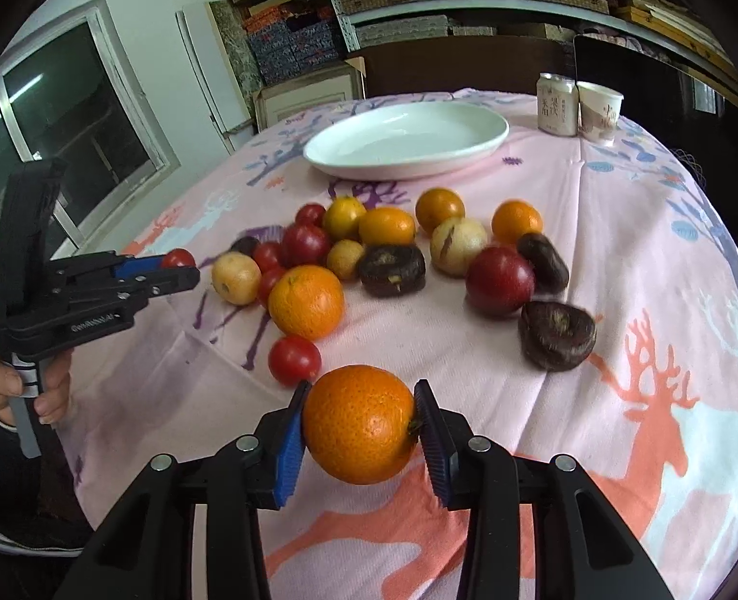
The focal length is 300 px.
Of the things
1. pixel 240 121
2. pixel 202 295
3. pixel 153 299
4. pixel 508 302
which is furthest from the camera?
pixel 240 121

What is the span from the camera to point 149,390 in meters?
0.189

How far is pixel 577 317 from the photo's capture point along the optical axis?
0.422 feet

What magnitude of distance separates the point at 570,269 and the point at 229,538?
22.2 cm

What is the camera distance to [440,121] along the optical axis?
0.378 metres

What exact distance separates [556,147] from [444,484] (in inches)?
15.74

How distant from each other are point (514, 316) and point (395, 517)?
127mm

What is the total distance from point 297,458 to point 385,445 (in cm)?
2.9

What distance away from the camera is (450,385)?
14.4 centimetres

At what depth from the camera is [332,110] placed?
586mm

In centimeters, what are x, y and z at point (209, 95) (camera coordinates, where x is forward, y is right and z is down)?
(107.3, -79.2, -104.2)

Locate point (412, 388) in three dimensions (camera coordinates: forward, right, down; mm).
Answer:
(148, 23, 46)

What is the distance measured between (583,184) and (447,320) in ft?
0.731

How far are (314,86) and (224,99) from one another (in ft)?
1.644

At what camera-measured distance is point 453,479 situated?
6.4cm

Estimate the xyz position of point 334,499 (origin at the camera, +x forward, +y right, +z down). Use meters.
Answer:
(0.116, -0.016, 0.093)

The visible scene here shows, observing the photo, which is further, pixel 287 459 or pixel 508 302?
pixel 508 302

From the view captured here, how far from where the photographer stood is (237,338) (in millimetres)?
204

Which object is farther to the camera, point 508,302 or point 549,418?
point 508,302

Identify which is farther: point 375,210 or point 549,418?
point 375,210

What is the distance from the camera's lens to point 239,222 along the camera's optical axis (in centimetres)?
32.8

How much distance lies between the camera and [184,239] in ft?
1.132

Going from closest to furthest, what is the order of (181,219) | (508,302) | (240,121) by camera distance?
(508,302)
(181,219)
(240,121)
